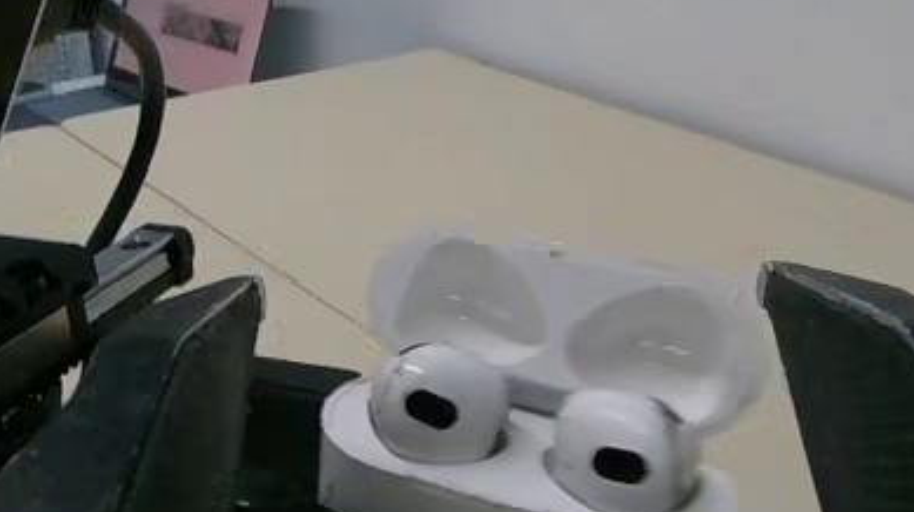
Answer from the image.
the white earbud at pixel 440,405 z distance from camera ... 11.7 centimetres
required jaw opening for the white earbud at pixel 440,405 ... 1.8 centimetres
